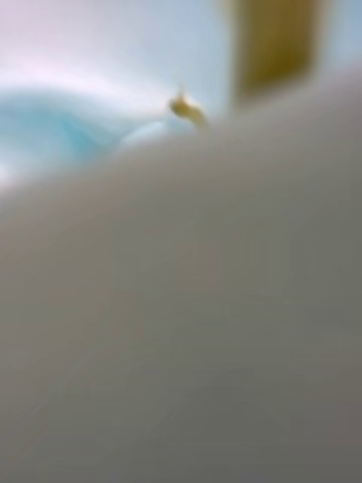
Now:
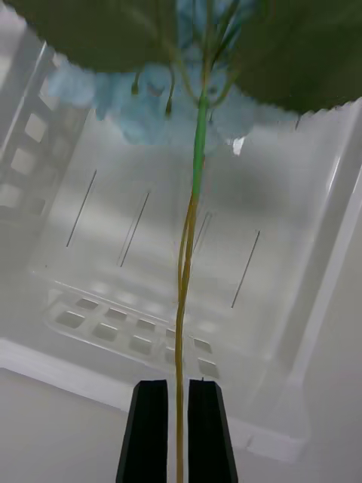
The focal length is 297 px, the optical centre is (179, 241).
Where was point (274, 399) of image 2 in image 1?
out of view
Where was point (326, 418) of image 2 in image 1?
out of view
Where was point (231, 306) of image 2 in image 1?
out of view
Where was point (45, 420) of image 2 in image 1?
out of view
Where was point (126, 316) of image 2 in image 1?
out of view
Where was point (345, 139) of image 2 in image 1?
out of view
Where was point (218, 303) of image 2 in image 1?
out of view
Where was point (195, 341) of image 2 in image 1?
out of view
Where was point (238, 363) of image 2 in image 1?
out of view
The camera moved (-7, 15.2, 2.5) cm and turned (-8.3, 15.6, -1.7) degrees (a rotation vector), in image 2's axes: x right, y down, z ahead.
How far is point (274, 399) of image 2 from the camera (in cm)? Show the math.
In image 1: out of view, so can't triangulate
Depth: about 19.4 cm
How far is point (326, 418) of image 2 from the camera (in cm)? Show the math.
In image 1: out of view, so can't triangulate
Depth: about 28.2 cm
